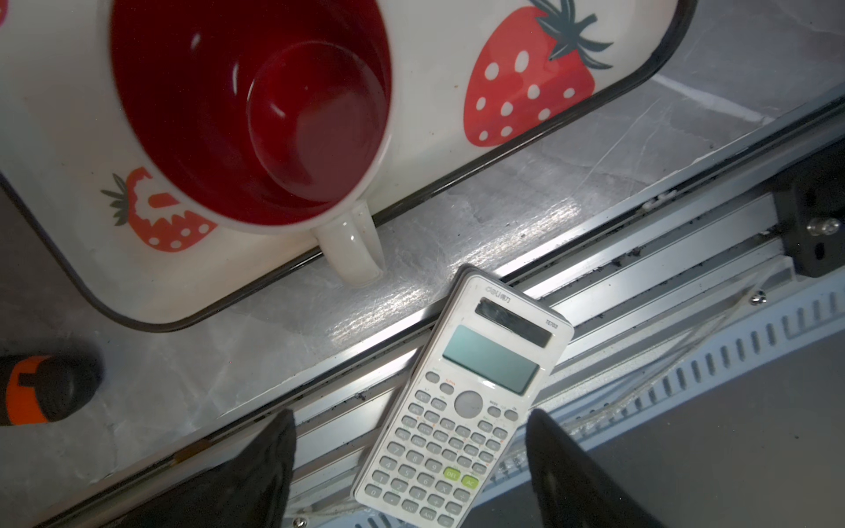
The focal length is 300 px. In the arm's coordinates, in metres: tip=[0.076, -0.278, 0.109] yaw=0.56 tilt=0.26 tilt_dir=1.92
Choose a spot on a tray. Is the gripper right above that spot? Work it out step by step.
Tray: at (156, 287)
Where the gripper would land: (400, 308)
Gap right in the picture: about -0.145 m
Gap up in the picture: about 0.018 m
Picture right, in the arm's axes = (cos(yaw), sin(yaw)) = (cos(0.56), sin(0.56)) = (0.847, 0.531)
Picture up, in the arm's axes = (-sin(yaw), cos(yaw)) = (-0.531, 0.847)
Move = gap right * picture right + gap up * picture up = -0.145 * (0.847, 0.531) + 0.018 * (-0.531, 0.847) = (-0.132, -0.062) m
Goal = tip + move = (0.076, -0.278) + (-0.132, -0.062) = (-0.056, -0.340) m
Distance to move = sqrt((-0.132)^2 + (-0.062)^2) = 0.146 m
Lined up (within 0.02 m)? 0.146 >= 0.02, so no
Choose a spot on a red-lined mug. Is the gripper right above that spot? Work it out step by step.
Red-lined mug: at (256, 85)
Where the gripper would land: (400, 308)
Gap right in the picture: about -0.071 m
Gap up in the picture: about 0.119 m
Picture right, in the arm's axes = (cos(yaw), sin(yaw)) = (cos(0.56), sin(0.56)) = (0.847, 0.531)
Picture up, in the arm's axes = (-sin(yaw), cos(yaw)) = (-0.531, 0.847)
Move = gap right * picture right + gap up * picture up = -0.071 * (0.847, 0.531) + 0.119 * (-0.531, 0.847) = (-0.123, 0.063) m
Goal = tip + move = (0.076, -0.278) + (-0.123, 0.063) = (-0.047, -0.215) m
Distance to move = sqrt((-0.123)^2 + 0.063^2) = 0.138 m
Lined up (within 0.02 m)? 0.138 >= 0.02, so no
